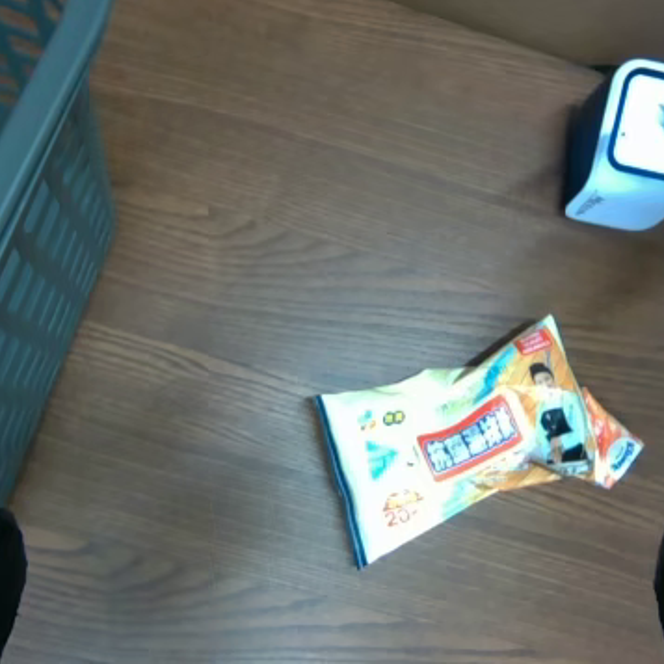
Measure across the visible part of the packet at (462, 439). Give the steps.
Actual size ≈ 21.0 cm
Edges: (336, 480), (589, 398)
Size in pixels = √((589 - 336)² + (480 - 398)²) = 266 px
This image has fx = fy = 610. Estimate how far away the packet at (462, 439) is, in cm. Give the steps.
Distance from the camera = focal length × actual size / size in pixels = 610 × 21.0 / 266 = 48.2 cm
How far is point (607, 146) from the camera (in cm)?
50.5
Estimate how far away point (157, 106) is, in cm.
53.1
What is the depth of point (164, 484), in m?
0.476
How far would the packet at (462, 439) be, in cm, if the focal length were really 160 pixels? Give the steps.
Distance from the camera = focal length × actual size / size in pixels = 160 × 21.0 / 266 = 12.6 cm
